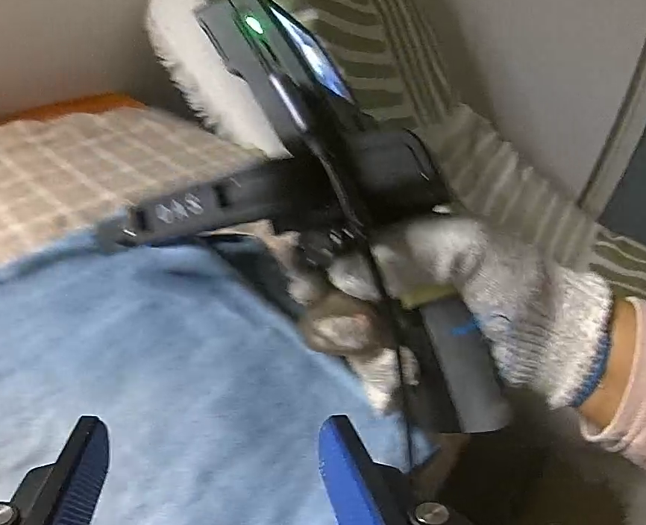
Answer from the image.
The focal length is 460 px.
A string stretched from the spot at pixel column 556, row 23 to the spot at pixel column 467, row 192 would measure 67.6 centimetres.
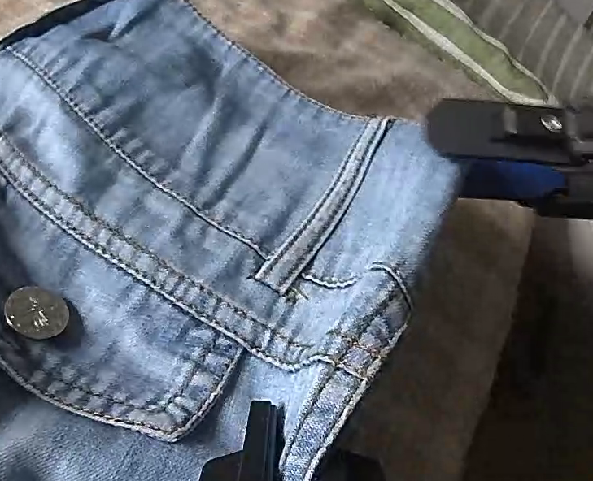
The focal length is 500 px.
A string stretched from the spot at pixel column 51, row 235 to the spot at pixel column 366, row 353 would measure 10.9 centimetres.
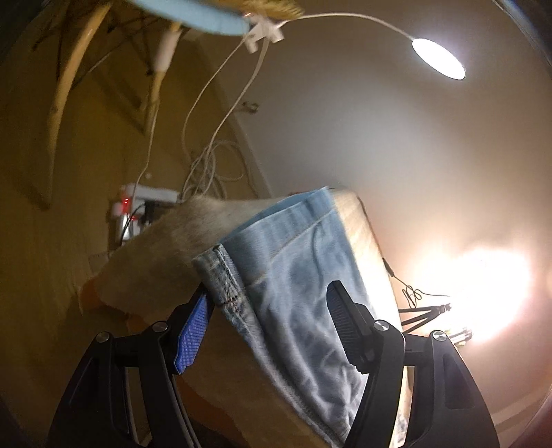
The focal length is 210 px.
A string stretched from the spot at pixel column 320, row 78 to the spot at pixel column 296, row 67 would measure 11.5 centimetres.
